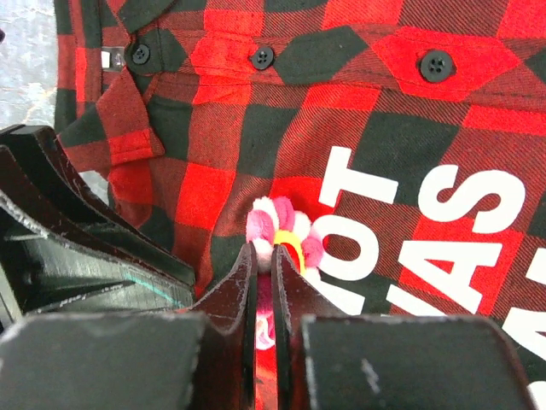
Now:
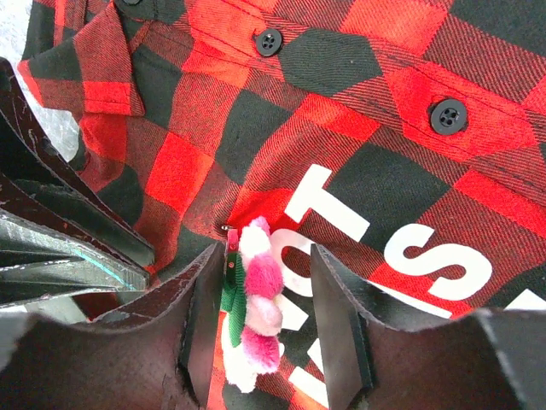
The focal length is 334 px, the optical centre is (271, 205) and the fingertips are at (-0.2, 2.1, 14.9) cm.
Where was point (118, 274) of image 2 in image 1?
[166, 292]
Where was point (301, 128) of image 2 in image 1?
[313, 115]
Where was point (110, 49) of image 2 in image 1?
[127, 106]
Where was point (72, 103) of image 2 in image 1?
[100, 161]
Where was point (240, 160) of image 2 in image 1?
[261, 162]
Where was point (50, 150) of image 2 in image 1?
[92, 195]
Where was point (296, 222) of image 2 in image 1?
[331, 207]
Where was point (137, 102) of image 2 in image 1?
[157, 143]
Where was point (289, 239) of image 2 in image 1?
[328, 225]
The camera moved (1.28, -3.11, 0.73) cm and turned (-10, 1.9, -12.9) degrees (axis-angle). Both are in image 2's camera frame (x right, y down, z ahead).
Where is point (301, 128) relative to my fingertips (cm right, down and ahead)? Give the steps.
Match in image 1: (313, 115)
Lens distortion: small
Without the rotation = (313, 115) rotated by (10, -1.9, 12.9) degrees = (331, 61)
Parallax in y = 61 - 128 = -67 px
Pixels from centre = 61 - 205 = -144 px
Depth = (focal length · move down - pixels from centre · move ahead) / parallax = (334 · (-3.11) - (-144) · 0.73) / (-67) = (-1038.74 - (-105.12)) / (-67) = -933.62 / (-67) = 13.9 cm
Right of the camera = (x - centre x) · depth / focal length = (301 - 271) · 13.9 / 334 = 1.2 cm
Down from the camera = (y - centre y) · depth / focal length = (128 - 205) · 13.9 / 334 = -3.2 cm
From the fingertips = (right, down, depth) - fingertips = (1.2, -3.2, 13.9) - (-0.2, 2.1, 14.9) = (1.4, -5.3, -1.0) cm
If I closed now, would that point be between the fingertips? no
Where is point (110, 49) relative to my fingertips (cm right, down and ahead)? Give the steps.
Match in image 1: (127, 106)
Lens distortion: small
Without the rotation = (127, 106) rotated by (10, -1.9, 12.9) degrees = (137, 2)
Parallax in y = 2 - 49 = -47 px
Pixels from centre = 2 - 205 = -203 px
Depth = (focal length · move down - pixels from centre · move ahead) / parallax = (334 · (-3.11) - (-203) · 0.73) / (-47) = (-1038.74 - (-148.19)) / (-47) = -890.55 / (-47) = 18.9 cm
Right of the camera ≈ -9.3 cm
Down from the camera ≈ -9.0 cm
From the fingertips = (right, down, depth) - fingertips = (-9.3, -9.0, 18.9) - (-0.2, 2.1, 14.9) = (-9.1, -11.1, 4.0) cm
If I closed now, would that point be between the fingertips? no
